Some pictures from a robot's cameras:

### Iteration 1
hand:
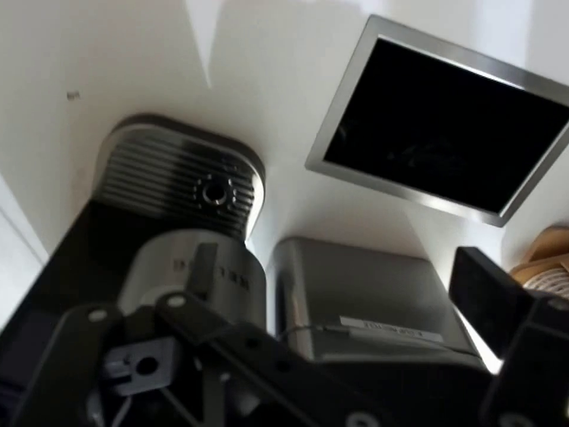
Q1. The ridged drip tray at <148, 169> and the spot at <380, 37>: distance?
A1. Approximately 11.6 in.

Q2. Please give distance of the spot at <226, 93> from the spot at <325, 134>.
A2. Approximately 4.9 in.


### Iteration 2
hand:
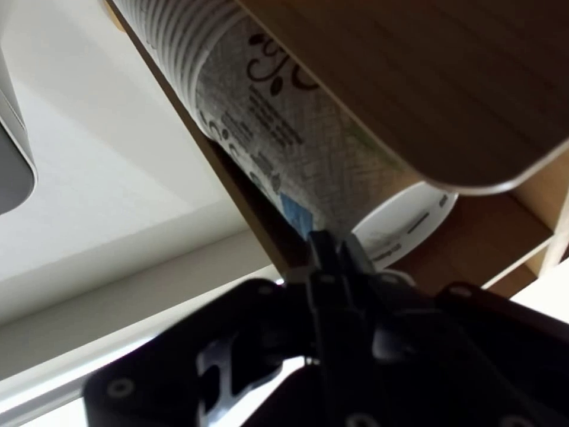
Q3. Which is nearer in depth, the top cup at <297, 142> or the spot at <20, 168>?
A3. The top cup at <297, 142>.


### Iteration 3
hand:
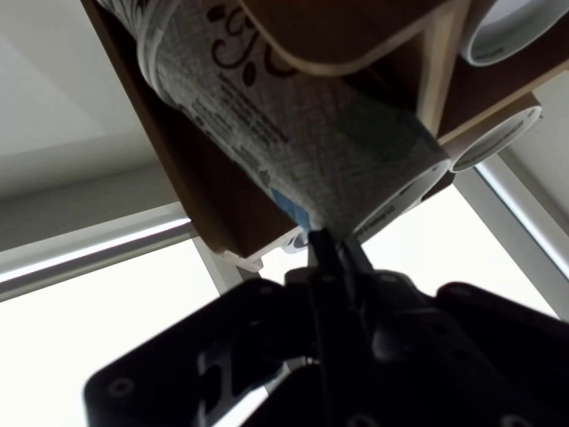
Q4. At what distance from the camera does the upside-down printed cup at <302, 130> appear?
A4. Approximately 6.4 in.

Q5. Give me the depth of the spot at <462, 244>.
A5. Approximately 47.4 in.


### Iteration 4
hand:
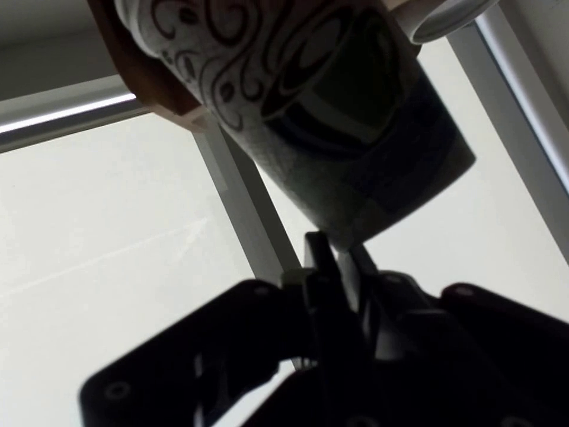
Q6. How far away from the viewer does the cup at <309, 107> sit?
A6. Approximately 5.0 in.

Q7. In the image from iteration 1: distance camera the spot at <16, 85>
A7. Approximately 18.4 in.

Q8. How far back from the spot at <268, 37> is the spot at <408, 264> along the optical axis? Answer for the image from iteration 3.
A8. Approximately 38.7 in.


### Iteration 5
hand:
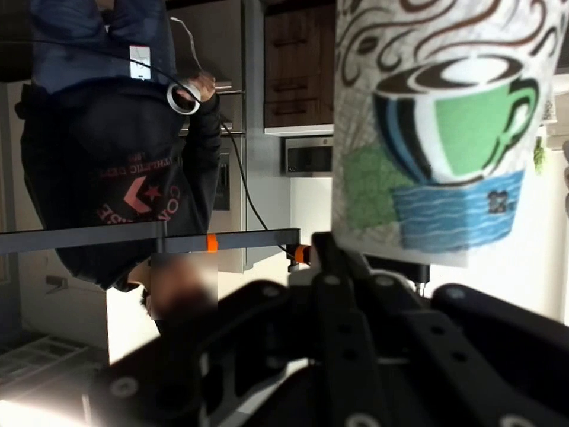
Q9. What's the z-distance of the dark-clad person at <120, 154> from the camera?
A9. Approximately 45.9 in.

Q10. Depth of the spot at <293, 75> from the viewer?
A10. Approximately 115.4 in.

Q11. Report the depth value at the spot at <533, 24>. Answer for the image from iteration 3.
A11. Approximately 7.7 in.

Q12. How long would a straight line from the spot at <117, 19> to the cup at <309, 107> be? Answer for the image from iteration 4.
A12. Approximately 4.8 in.

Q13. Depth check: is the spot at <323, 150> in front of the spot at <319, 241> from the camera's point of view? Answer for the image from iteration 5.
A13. No.

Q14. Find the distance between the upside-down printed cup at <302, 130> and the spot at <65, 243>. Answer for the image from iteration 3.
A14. Approximately 30.0 in.

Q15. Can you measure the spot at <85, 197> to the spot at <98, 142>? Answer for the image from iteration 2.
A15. Approximately 4.3 in.

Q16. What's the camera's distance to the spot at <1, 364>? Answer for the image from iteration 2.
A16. Approximately 28.2 in.

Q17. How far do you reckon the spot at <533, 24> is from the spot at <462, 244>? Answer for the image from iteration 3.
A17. Approximately 42.7 in.

